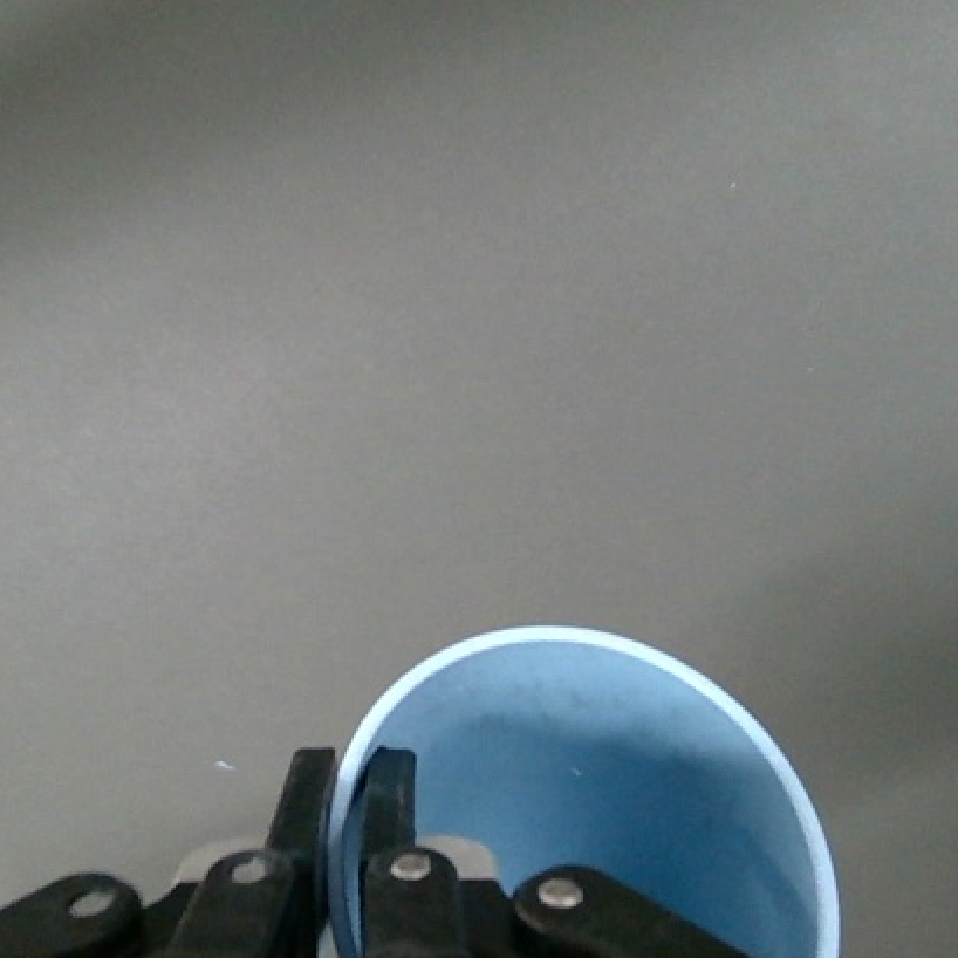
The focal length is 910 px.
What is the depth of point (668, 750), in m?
0.171
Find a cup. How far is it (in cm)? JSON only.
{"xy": [570, 746], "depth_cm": 18.3}
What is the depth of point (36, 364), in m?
0.456
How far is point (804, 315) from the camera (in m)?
0.394
